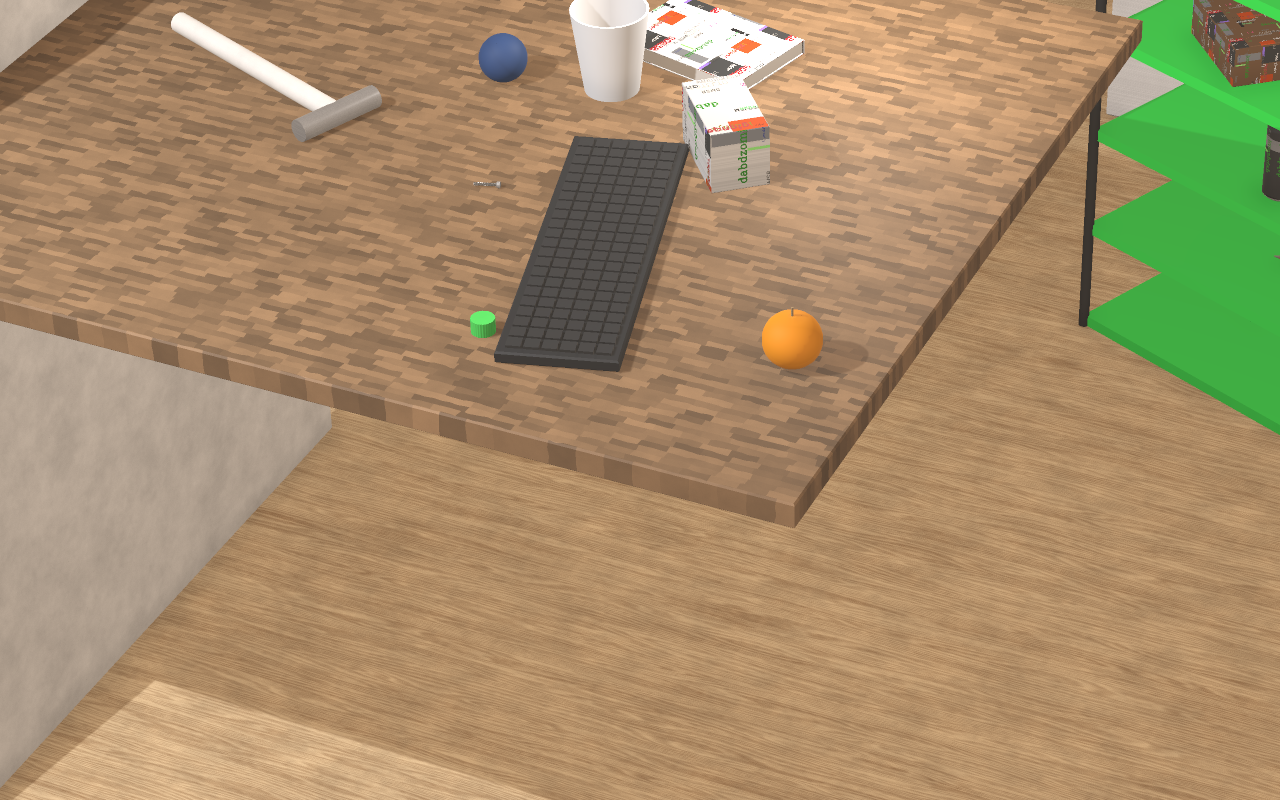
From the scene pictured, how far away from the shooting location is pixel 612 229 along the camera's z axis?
3.756m

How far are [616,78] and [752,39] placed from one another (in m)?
0.192

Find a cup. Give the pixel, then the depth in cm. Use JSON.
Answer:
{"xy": [610, 46], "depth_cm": 395.6}

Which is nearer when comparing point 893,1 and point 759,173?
point 759,173

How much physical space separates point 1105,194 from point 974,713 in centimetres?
129.9

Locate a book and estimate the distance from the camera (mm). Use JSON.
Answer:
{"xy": [715, 43], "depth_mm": 4077}

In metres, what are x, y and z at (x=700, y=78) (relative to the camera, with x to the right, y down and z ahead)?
(0.070, -0.370, 4.037)

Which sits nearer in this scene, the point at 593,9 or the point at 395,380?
the point at 395,380

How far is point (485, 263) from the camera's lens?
373.9cm

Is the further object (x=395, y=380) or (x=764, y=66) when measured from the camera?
(x=764, y=66)

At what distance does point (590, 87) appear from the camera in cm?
400.8

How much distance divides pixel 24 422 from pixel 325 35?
0.627 m

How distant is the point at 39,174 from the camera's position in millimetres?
3914

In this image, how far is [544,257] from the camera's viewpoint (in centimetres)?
371.5

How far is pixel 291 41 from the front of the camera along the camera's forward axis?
4.146m

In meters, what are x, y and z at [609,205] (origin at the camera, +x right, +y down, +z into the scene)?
(-0.033, -0.211, 3.796)

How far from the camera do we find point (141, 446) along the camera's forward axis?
4.612 meters

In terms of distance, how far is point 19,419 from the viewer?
4.320 m

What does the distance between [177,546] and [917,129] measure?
1348mm
